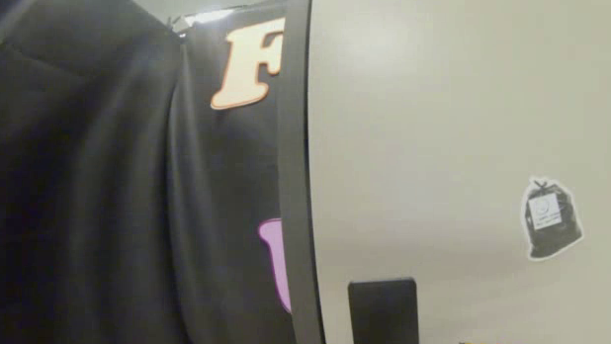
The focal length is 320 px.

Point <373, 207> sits 0.146 meters from the camera.
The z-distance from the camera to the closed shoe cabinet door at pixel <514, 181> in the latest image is 0.130 meters.
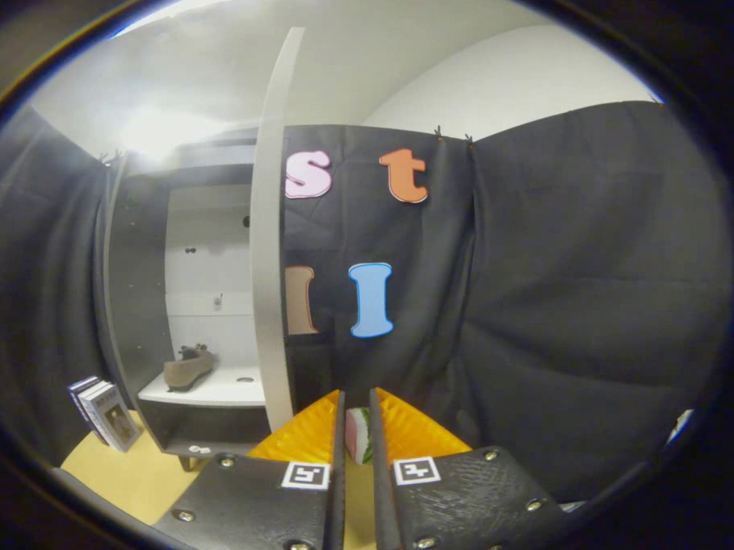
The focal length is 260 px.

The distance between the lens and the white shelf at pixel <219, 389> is 0.474 meters.
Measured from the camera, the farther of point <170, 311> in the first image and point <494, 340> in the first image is point <170, 311> in the first image.
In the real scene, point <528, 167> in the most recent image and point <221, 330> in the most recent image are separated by 1.185 meters, point to point.
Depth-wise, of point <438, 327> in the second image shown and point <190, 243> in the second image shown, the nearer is point <190, 243> in the second image shown.
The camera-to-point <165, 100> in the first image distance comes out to 0.816 meters.
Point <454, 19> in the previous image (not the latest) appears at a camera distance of 0.151 meters.
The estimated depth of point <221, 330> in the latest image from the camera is 0.621 meters.
